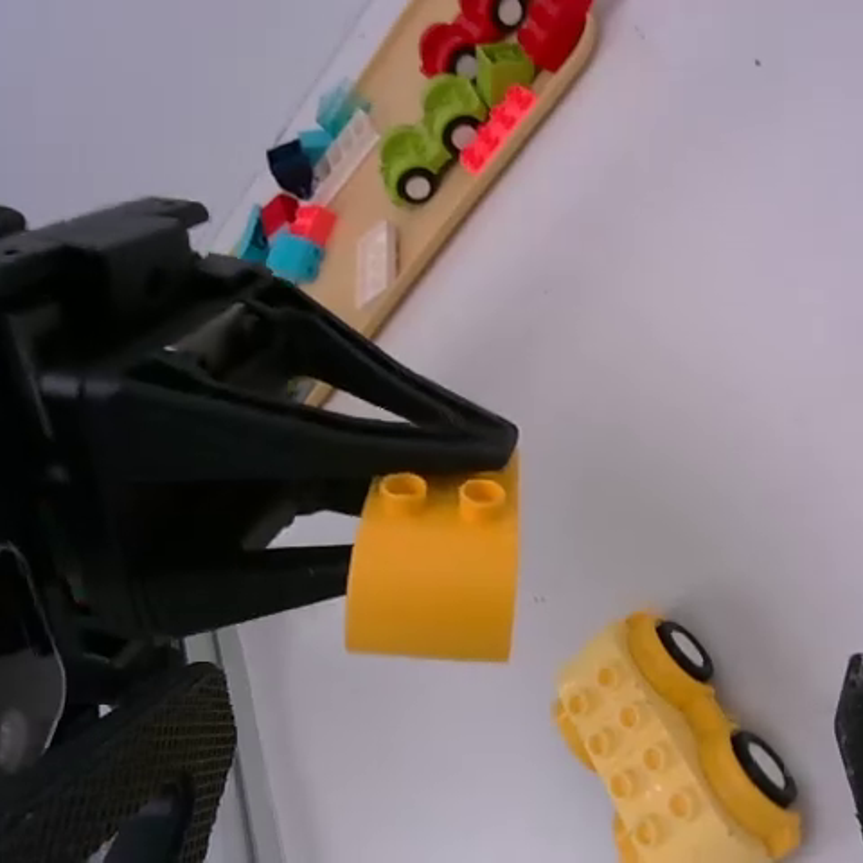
<question>How far ahead of the fingertips, along the gripper's axis, is the block near (430,592)? Reply in plain English.</question>
<answer>The forward offset of the block near (430,592) from the gripper's fingertips along the tool axis is 4 cm.</answer>
<question>Straight-line distance, gripper fingertips to the car near (698,790)? Reply in plain English.</question>
<answer>Right now, the car near (698,790) is 16 cm from the gripper tips.</answer>
<question>Does the direction the gripper faces take it within 0.93 cm of the block near (430,592)?</question>
<answer>No.</answer>
